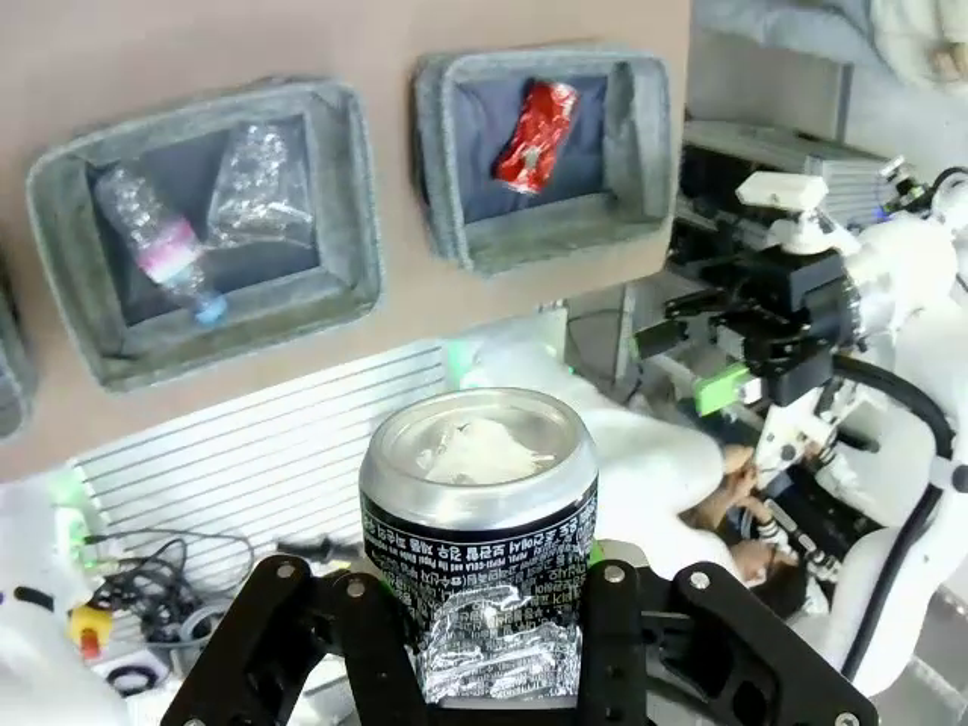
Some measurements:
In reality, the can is 0.05 m wide.
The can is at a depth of 0.10 m.
